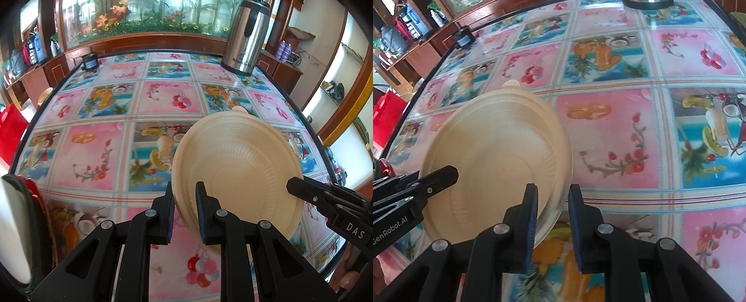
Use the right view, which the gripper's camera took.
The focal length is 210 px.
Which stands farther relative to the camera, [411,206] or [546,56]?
[546,56]

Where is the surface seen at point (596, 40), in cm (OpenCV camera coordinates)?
(6.5, -19.1, 31.5)

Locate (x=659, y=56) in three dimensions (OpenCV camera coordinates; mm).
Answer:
(146, -134, 249)

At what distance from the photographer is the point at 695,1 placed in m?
0.298

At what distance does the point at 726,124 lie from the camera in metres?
0.168

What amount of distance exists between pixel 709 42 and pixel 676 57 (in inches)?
3.40

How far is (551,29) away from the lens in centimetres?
39.0

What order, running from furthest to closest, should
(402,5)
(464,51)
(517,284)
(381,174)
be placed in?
(402,5), (464,51), (381,174), (517,284)

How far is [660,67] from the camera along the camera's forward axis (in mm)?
237

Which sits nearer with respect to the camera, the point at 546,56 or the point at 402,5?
the point at 546,56

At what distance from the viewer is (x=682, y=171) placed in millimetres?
167

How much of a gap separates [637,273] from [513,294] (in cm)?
15.5

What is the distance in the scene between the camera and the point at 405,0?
1.019 meters

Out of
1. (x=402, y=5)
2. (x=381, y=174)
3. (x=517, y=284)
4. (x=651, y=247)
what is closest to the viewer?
(x=651, y=247)

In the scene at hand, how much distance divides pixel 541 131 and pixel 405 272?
134mm

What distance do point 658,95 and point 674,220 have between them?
0.144 m

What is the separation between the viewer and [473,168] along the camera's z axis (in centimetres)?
18.6

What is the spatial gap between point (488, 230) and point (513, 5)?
137.2 cm

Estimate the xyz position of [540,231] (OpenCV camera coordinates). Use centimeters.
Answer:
(-1.1, 4.9, 11.7)

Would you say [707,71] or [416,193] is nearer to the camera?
[416,193]

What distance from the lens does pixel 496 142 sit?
0.187 m

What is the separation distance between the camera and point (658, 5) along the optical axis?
30.8 cm

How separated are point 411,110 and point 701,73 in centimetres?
63.9
